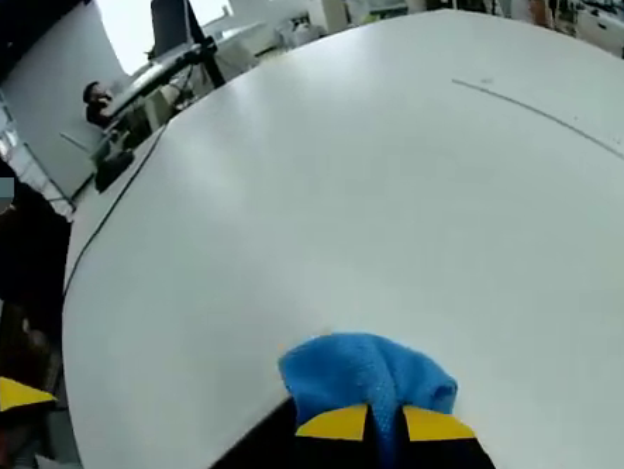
Operator: Camera-wise, the blue cleaning cloth @ (365, 375) or the spot at pixel (133, 219), which is closer?
Robot: the blue cleaning cloth @ (365, 375)
Operator: If I'm looking through this camera, how far away is the spot at pixel (162, 90)?
Robot: roughly 241.3 cm
Operator: Depth estimate for the spot at pixel (192, 161), please.
Robot: roughly 36.7 cm
Operator: Who is nearer to the camera, the spot at pixel (593, 444) or the spot at pixel (469, 113)?
Robot: the spot at pixel (593, 444)
Operator: Is the spot at pixel (412, 307) nearer the camera than the spot at pixel (357, 266), or is it the reverse?
Robot: the spot at pixel (412, 307)
Operator: Estimate how far the spot at pixel (412, 307) lies from the blue cleaning cloth @ (365, 375) in the physical scene.
Robot: roughly 5.8 cm
Operator: How much distance lies between the spot at pixel (133, 219) and the spot at pixel (357, 266), point to point?
Robot: roughly 30.8 cm
